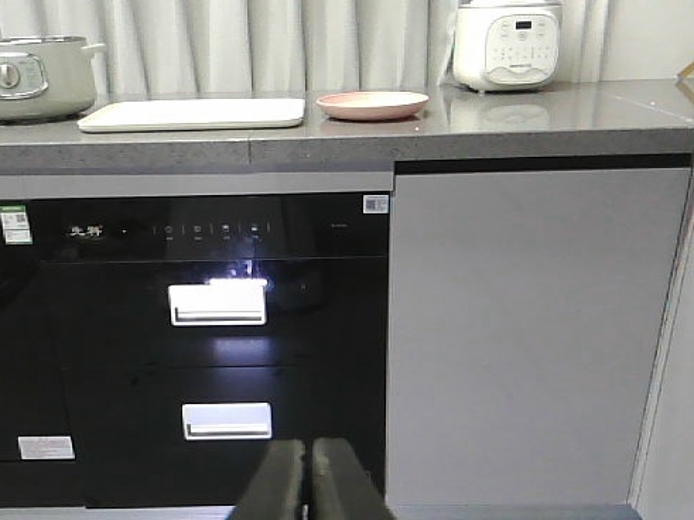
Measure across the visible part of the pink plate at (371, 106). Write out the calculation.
Physical span ~ 17.7 cm
Endpoints: (320, 106), (424, 106)
Span in the image = 424 - 320 = 104 px
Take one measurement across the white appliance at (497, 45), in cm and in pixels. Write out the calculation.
Physical span ~ 20.7 cm
Endpoints: (455, 45), (559, 45)
Span in the image = 559 - 455 = 104 px
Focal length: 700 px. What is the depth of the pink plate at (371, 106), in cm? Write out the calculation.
Depth = focal length * physical span / span in the image = 700 * 17.7 / 104 = 119.1 cm
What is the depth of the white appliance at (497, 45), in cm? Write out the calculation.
Depth = focal length * physical span / span in the image = 700 * 20.7 / 104 = 139.3 cm
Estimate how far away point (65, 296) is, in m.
1.21
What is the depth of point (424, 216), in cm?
113.2
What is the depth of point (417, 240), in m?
1.15
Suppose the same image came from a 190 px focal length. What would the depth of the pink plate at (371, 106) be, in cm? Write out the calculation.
Depth = focal length * physical span / span in the image = 190 * 17.7 / 104 = 32.3 cm
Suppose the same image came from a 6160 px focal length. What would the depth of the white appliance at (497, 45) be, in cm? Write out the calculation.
Depth = focal length * physical span / span in the image = 6160 * 20.7 / 104 = 1226.1 cm
